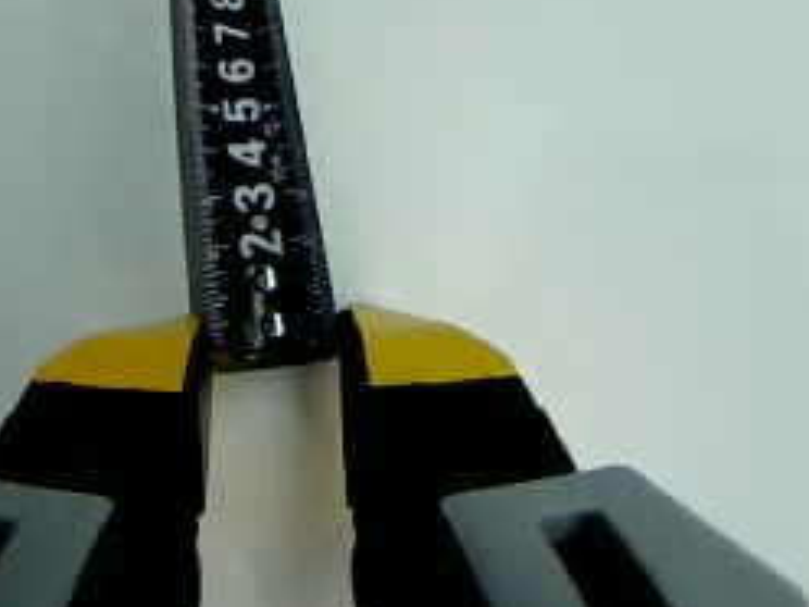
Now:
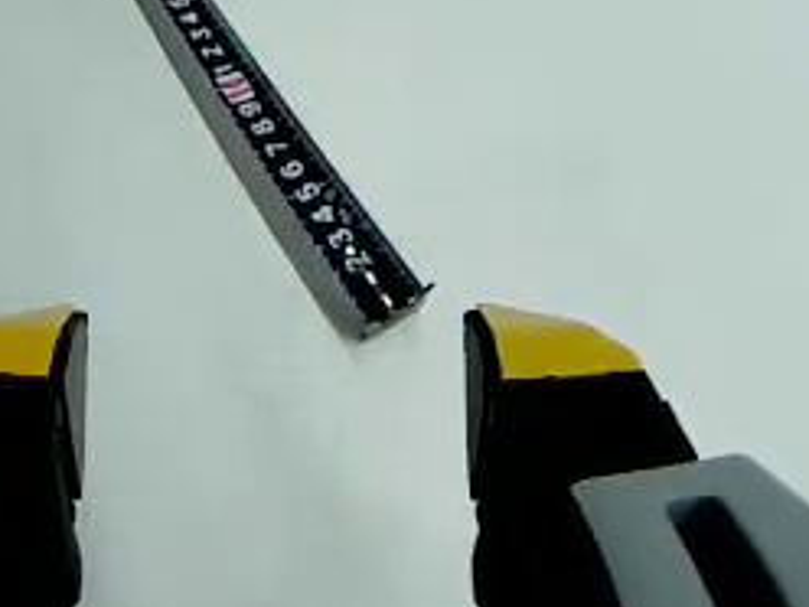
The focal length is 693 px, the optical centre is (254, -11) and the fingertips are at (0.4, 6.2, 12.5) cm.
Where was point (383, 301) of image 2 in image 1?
[260, 320]
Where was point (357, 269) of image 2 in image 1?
[255, 255]
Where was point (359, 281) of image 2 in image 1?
[246, 275]
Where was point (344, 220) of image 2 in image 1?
[274, 172]
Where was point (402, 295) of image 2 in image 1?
[304, 320]
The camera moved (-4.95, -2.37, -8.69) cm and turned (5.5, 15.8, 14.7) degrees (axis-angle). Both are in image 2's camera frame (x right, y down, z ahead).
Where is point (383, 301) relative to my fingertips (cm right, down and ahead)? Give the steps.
Match in image 1: (260, 320)
Lens distortion: large, but it mostly cancels out here
With the camera's turn undone = (260, 320) rotated by (-5.5, -15.8, -14.7) degrees = (163, 425)
Shift in x = 163 - 383 = -220 px
Pixels from centre = 163 - 254 = -91 px
Depth = (focal length * move right - pixels from centre * move ahead) / shift = (693 * (-4.95) - (-91) * (-8.69)) / (-220) = (-3430.35 - 790.79) / (-220) = -4221.14 / (-220) = 19.2 cm
Right of the camera: about 3.9 cm
Down from the camera: about 9.4 cm
From the fingertips = (right, down, depth) - fingertips = (3.9, 9.4, 19.2) - (0.4, 6.2, 12.5) = (3.5, 3.2, 6.7) cm
Would closing now pinch that exact spot? no
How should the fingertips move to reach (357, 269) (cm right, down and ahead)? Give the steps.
Match in image 1: (255, 255)
Lens distortion: large, but it mostly cancels out here
With the camera's turn undone = (255, 255) rotated by (-5.5, -15.8, -14.7) degrees = (140, 358)
Shift in x = 140 - 357 = -217 px
Pixels from centre = 140 - 254 = -114 px
Depth = (focal length * move right - pixels from centre * move ahead) / shift = (693 * (-4.95) - (-114) * (-8.69)) / (-217) = (-3430.35 - 990.66) / (-217) = -4421.01 / (-217) = 20.4 cm
Right of the camera: about 3.2 cm
Down from the camera: about 8.8 cm
From the fingertips = (right, down, depth) - fingertips = (3.2, 8.8, 20.4) - (0.4, 6.2, 12.5) = (2.8, 2.6, 7.9) cm
Would closing now pinch that exact spot? no
